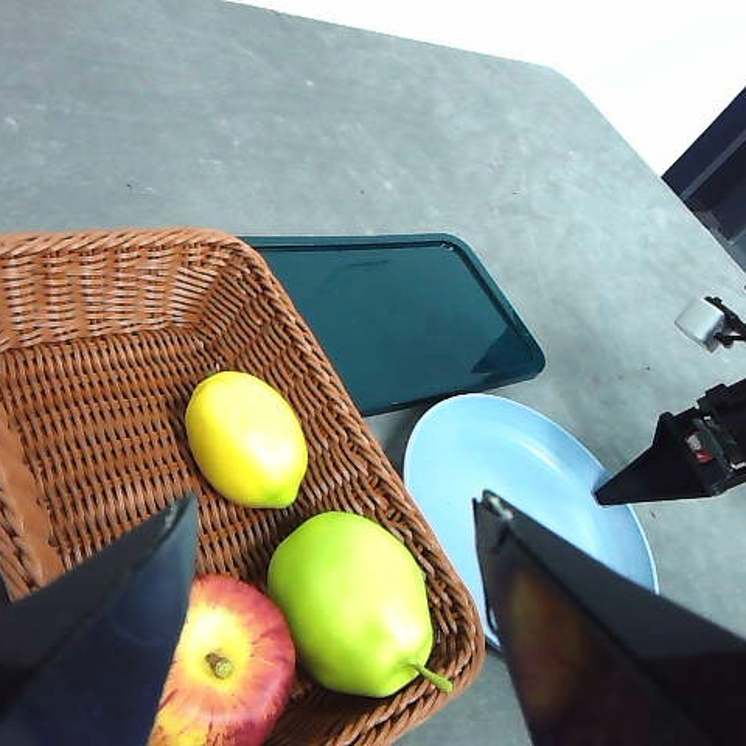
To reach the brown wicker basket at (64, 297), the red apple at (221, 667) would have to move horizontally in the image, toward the left.
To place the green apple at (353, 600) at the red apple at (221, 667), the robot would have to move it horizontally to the left in the image.
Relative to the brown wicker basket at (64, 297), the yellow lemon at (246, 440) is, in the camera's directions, 10.6 cm to the right, 7.5 cm down and 4.2 cm back.
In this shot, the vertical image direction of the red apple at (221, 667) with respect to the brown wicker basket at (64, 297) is down.
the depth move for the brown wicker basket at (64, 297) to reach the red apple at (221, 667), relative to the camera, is closer
